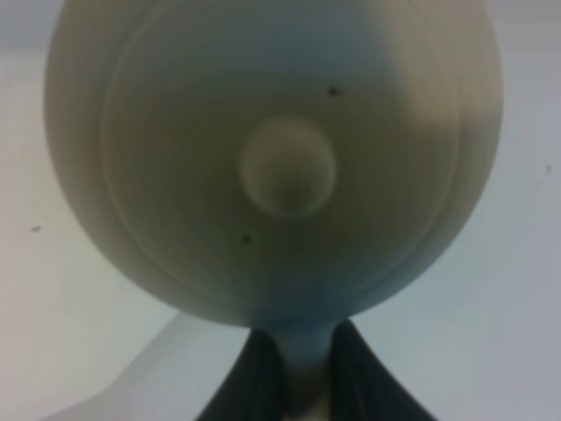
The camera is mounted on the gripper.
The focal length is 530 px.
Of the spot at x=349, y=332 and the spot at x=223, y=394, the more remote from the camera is the spot at x=349, y=332.
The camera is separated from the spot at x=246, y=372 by 95 millimetres.
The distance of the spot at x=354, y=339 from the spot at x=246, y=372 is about 24 millimetres.
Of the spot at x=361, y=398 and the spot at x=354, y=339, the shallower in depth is the spot at x=361, y=398.
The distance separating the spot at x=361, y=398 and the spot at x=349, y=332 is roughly 26 millimetres.
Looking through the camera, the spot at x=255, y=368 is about 95 millimetres away.
